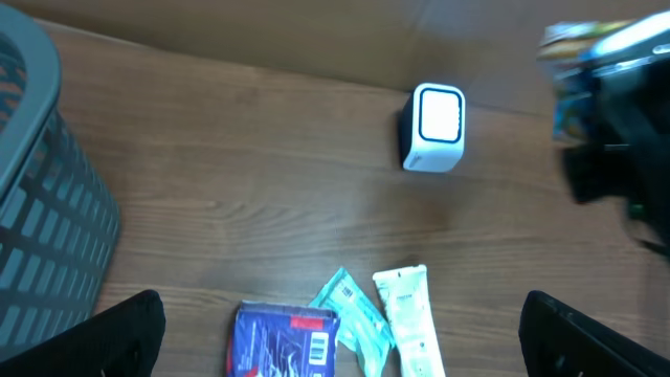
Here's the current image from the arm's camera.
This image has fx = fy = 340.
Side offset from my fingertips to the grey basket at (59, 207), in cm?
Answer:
22.9 cm to the left
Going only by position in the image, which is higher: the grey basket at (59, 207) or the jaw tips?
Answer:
the grey basket at (59, 207)
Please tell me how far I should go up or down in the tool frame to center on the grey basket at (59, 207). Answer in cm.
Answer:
6.4 cm down
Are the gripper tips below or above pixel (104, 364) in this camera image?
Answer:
above
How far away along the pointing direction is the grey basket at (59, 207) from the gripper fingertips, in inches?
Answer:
roughly 6.8 in
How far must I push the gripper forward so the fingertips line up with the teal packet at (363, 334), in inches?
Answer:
roughly 9.3 in
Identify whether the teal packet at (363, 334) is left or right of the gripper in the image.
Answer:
right
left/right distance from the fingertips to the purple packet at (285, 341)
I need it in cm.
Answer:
5.7 cm to the left
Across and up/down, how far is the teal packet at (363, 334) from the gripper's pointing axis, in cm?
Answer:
3.5 cm to the right; 28.5 cm down
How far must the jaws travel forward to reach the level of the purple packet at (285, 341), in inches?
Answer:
roughly 7.6 in
